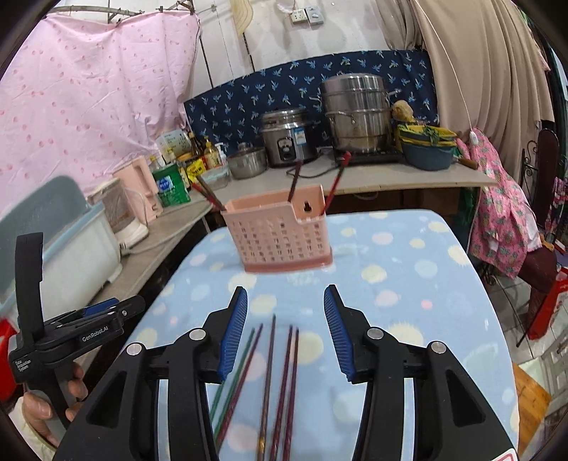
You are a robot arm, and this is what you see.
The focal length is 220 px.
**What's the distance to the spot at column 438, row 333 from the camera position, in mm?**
233 millimetres.

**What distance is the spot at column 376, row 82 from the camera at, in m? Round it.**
0.61 metres.

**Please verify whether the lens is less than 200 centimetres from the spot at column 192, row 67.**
Yes.

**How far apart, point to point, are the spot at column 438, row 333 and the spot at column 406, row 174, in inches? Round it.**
23 inches.

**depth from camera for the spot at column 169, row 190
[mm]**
779 millimetres.

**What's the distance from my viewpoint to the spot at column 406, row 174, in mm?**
659 millimetres.

